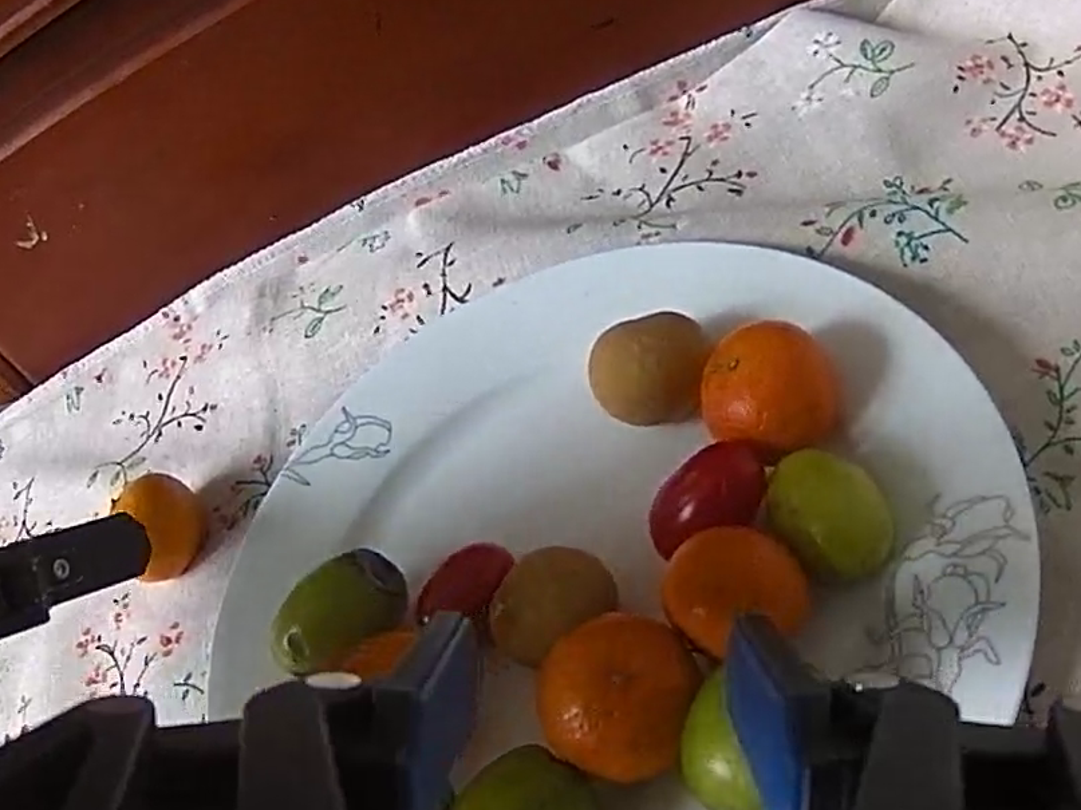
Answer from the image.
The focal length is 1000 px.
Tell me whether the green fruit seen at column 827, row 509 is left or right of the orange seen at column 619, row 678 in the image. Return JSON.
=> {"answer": "right"}
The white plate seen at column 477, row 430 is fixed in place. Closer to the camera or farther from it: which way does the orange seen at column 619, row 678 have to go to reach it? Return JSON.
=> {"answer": "farther"}
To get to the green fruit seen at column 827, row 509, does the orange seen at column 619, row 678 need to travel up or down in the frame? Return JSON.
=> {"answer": "up"}
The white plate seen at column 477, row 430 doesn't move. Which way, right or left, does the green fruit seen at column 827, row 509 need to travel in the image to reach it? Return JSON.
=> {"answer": "left"}
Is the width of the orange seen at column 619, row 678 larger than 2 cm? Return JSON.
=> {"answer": true}
